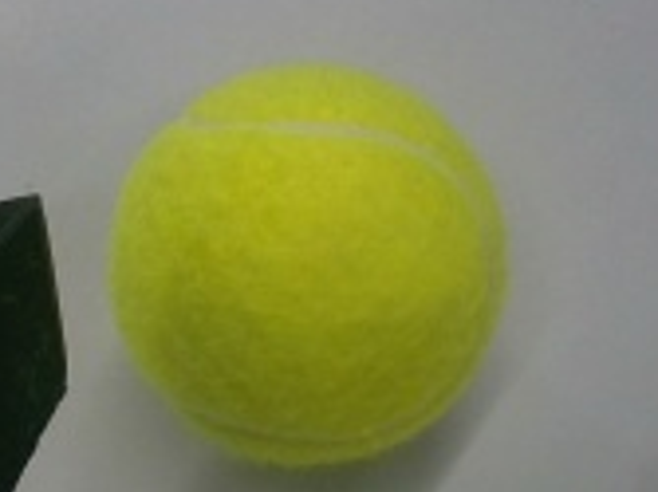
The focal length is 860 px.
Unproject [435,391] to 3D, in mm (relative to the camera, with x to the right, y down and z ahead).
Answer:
(16, 23, 130)

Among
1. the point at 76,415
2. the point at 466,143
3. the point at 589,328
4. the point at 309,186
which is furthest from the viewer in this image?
the point at 466,143

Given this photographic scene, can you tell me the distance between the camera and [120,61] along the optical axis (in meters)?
0.206

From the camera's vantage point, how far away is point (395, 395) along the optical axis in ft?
0.408

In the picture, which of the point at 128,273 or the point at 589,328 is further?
the point at 589,328

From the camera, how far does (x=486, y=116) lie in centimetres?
21.0

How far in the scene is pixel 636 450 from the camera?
0.170m

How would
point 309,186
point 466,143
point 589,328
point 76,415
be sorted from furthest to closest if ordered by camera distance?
point 466,143 > point 589,328 > point 76,415 > point 309,186

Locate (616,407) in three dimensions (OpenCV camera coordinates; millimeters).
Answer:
(60, 34, 174)

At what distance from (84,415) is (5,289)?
0.256ft

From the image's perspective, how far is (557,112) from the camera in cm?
21.3

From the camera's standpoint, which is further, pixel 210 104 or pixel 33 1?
pixel 33 1

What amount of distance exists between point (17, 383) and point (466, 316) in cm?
6.7

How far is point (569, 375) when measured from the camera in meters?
0.177

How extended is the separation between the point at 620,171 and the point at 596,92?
0.078ft

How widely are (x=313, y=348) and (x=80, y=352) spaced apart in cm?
6.9

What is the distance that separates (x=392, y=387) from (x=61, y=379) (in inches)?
1.84

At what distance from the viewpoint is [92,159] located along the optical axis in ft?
0.629

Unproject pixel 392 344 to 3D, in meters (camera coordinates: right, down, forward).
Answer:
(0.009, 0.014, 0.121)

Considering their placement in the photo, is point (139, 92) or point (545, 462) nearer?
point (545, 462)

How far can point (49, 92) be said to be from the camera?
200 millimetres

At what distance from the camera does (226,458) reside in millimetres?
160

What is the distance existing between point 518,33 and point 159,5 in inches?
3.58
